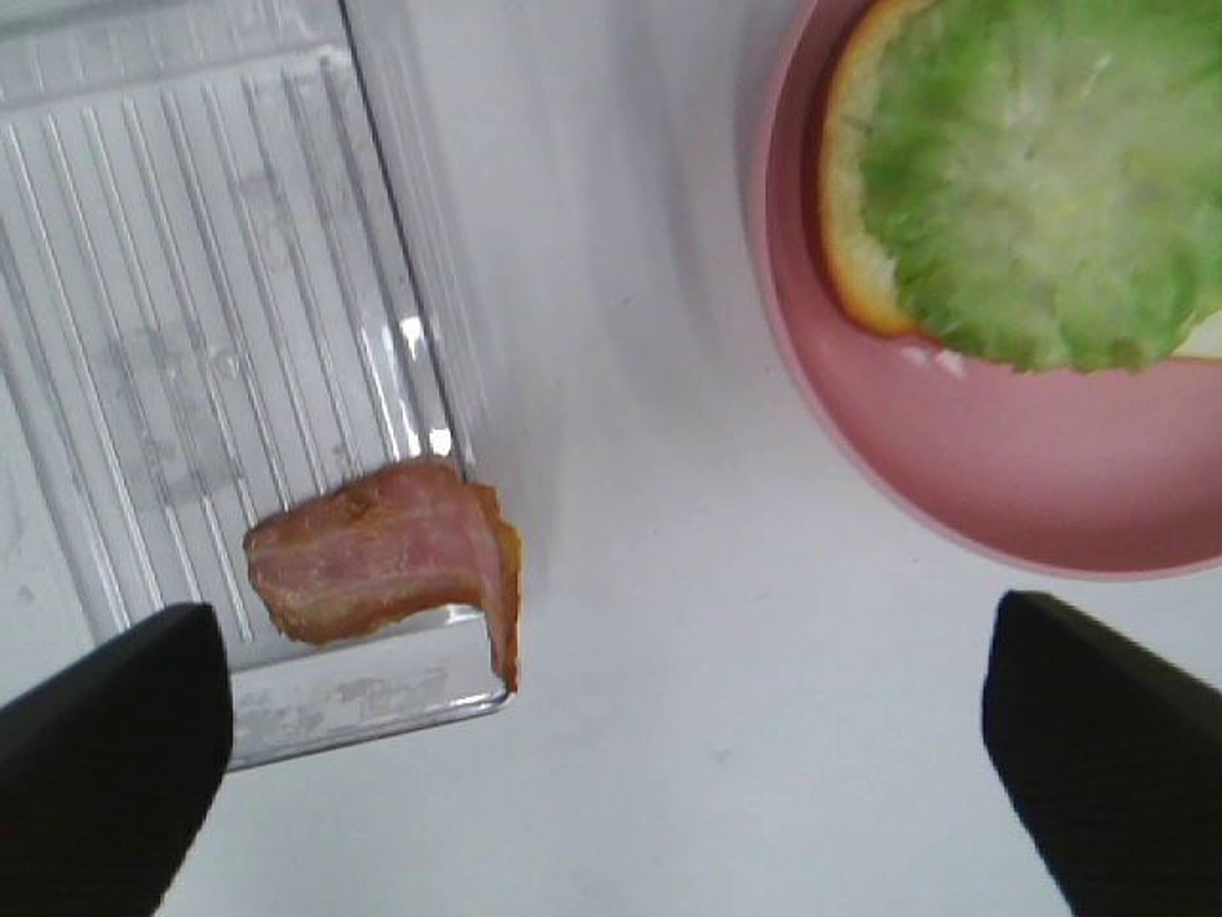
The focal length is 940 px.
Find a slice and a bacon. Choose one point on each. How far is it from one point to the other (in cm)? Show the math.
Slice: at (1020, 182), depth ≈ 24.9 cm
Bacon: at (409, 539), depth ≈ 27.4 cm
Gap in the image plane ≈ 19.2 cm
Depth gap = 27.4 − 24.9 = 2.5 cm
Total distance = √(gap in the image plane² + depth gap²) = √(19.2² + 2.5²) = 19.4 cm
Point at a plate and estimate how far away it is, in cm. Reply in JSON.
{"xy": [1066, 472], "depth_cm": 28.4}
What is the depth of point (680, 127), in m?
0.27
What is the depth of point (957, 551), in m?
0.29
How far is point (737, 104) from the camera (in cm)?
27.1
